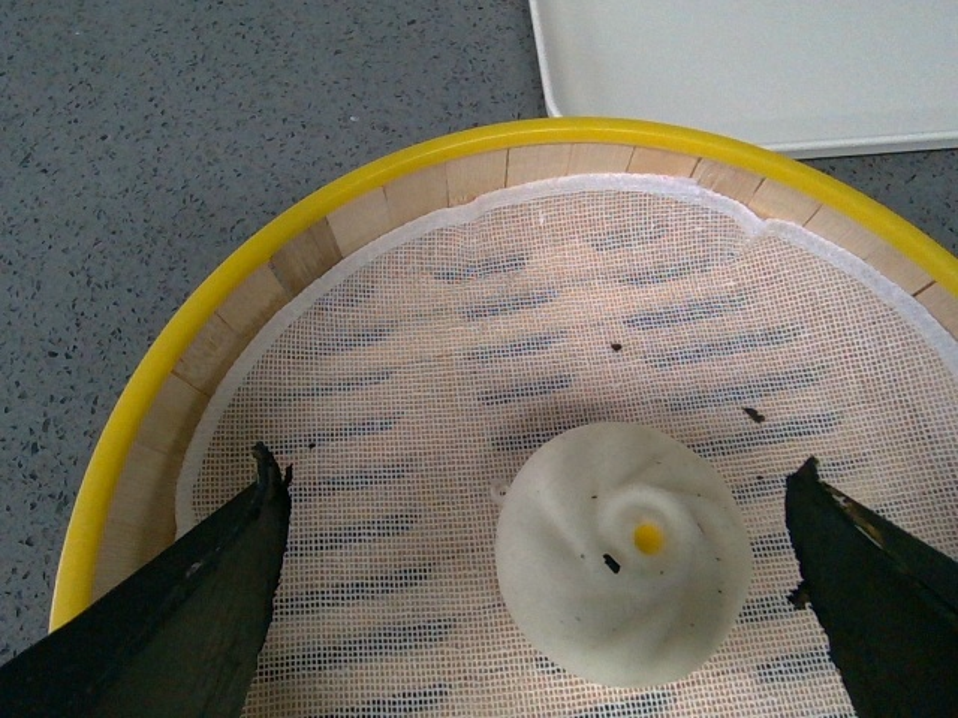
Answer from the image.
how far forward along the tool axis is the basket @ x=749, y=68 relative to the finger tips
205 mm in the pointing direction.
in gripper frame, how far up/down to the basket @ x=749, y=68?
You'd move 54 mm up.
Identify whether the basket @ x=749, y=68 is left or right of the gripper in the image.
I'm going with right.
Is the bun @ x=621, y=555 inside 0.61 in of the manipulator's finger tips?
No
